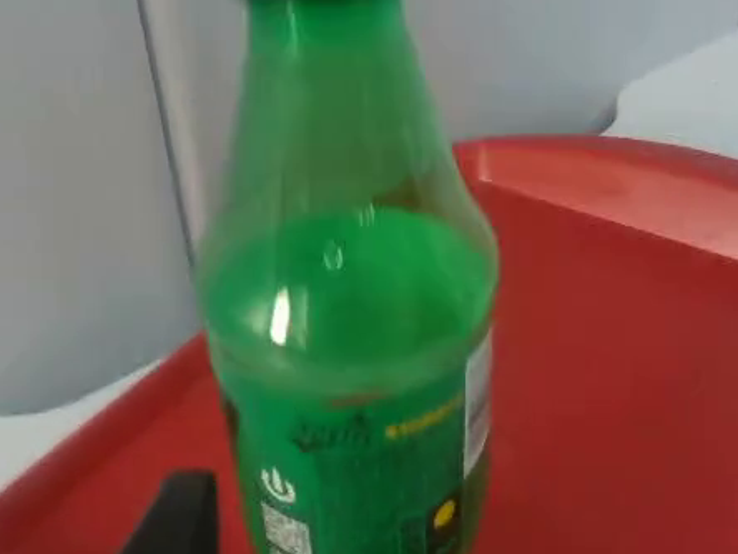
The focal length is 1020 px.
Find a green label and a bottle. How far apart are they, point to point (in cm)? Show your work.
Green label: at (351, 481), depth ≈ 20.8 cm
Bottle: at (348, 265), depth ≈ 18.6 cm
Offset in the image plane ≈ 4.4 cm
Depth offset = 20.8 - 18.6 = 2.2 cm
Straight-line distance = sqrt(offset in the image plane^2 + depth offset^2) = sqrt(4.4^2 + 2.2^2) = 4.9 cm
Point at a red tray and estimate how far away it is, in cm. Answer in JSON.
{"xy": [625, 531], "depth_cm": 34.8}
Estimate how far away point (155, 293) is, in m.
0.472
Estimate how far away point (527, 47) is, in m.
0.536
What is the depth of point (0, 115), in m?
0.383
